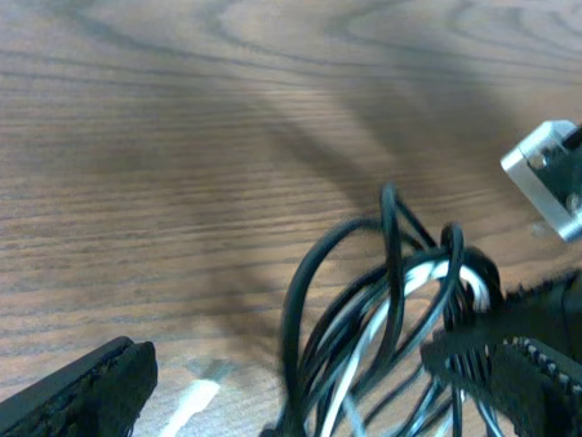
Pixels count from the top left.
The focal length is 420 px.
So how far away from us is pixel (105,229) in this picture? around 257 mm
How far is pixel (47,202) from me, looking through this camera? around 252 mm
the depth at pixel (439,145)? around 357 mm
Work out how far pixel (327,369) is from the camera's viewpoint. around 184 mm
